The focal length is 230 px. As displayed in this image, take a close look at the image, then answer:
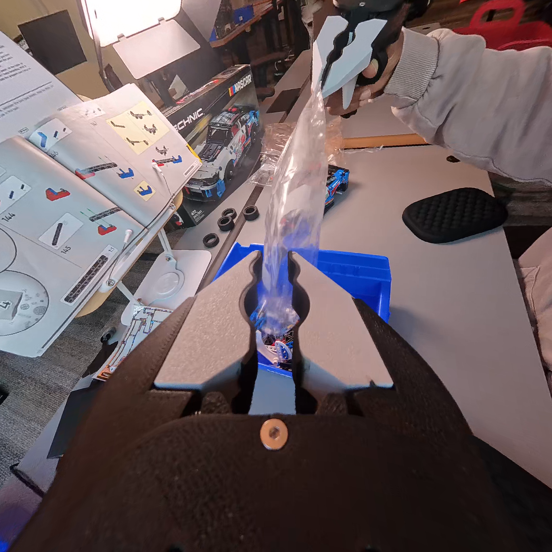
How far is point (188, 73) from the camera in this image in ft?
1.77

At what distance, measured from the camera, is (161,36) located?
494 mm

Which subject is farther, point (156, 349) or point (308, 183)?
point (308, 183)

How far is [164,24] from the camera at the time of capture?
19.61 inches

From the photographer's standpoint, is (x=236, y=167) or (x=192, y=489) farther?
(x=236, y=167)

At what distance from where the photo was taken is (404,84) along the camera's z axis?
0.32 m

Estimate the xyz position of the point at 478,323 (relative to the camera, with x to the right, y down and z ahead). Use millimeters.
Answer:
(330, 77, 377)

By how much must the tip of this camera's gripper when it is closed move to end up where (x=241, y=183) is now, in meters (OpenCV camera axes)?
(-0.114, -0.294, 0.621)

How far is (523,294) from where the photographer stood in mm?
397

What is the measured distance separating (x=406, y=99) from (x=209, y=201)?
53.1cm

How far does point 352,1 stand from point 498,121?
25.8 cm

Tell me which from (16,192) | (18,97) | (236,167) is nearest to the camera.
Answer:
(16,192)

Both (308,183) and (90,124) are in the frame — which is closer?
(308,183)

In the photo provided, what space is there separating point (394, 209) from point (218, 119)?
509mm

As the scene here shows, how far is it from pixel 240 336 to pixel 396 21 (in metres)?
0.33

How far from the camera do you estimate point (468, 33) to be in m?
1.00

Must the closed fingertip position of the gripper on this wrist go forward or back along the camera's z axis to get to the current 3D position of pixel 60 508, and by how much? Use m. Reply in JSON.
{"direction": "back", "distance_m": 0.110}

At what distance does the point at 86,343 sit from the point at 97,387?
1282 mm

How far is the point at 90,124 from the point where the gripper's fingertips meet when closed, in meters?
0.44

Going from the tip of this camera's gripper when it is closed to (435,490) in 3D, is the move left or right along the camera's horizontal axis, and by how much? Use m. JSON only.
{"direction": "right", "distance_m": 0.029}

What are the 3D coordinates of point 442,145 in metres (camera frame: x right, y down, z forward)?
(0.273, -0.214, 0.380)

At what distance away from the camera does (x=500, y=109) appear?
31.7cm

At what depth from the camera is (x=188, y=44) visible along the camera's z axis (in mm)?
516

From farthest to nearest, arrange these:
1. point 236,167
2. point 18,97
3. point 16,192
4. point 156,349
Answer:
1. point 236,167
2. point 18,97
3. point 16,192
4. point 156,349

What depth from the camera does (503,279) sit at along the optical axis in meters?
0.41

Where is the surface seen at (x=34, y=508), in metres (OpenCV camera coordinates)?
(-0.369, 0.356, 0.354)

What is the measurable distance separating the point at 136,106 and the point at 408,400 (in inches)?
25.10
